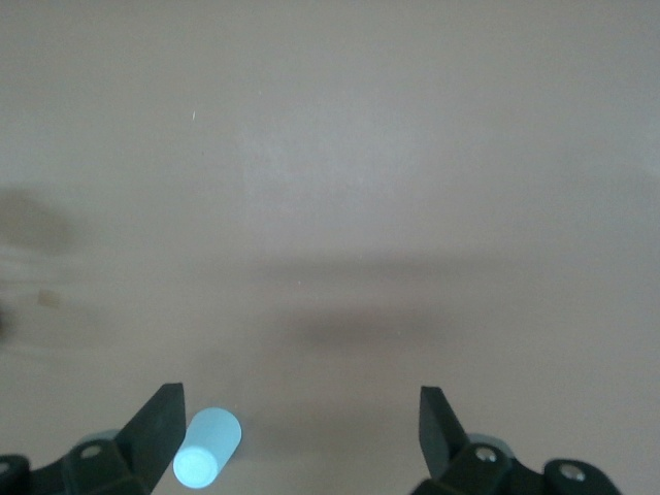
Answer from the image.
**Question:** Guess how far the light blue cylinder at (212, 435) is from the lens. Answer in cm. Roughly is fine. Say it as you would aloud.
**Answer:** Fifty-two centimetres

